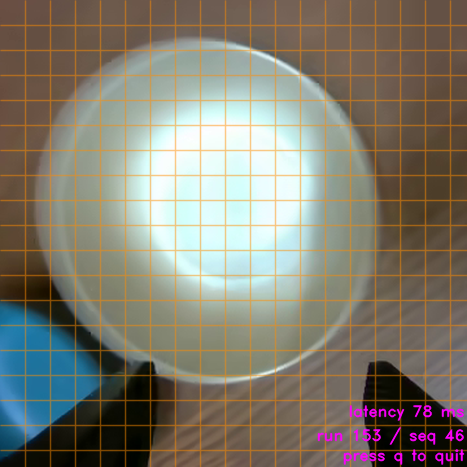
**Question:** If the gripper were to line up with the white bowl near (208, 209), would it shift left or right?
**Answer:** left

